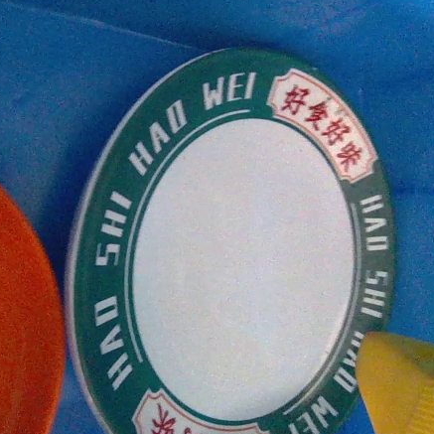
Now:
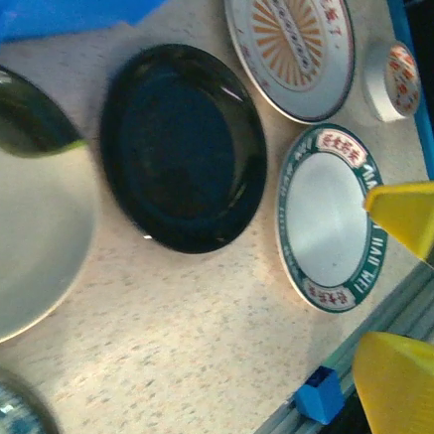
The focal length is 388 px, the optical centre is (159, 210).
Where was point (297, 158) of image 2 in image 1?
out of view
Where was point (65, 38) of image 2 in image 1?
out of view
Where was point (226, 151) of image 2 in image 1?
out of view
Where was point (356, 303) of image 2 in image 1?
out of view
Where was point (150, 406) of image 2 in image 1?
out of view
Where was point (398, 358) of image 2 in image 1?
on the gripper
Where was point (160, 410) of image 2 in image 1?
out of view
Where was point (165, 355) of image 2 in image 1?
out of view
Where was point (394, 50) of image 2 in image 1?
out of view
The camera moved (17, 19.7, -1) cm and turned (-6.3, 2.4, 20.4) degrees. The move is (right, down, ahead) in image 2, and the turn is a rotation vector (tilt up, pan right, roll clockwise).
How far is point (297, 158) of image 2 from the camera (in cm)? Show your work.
Same point in image 1: out of view, so can't triangulate
Depth ≈ 35.3 cm
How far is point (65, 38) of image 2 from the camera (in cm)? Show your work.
Same point in image 1: out of view, so can't triangulate
Depth ≈ 24.7 cm
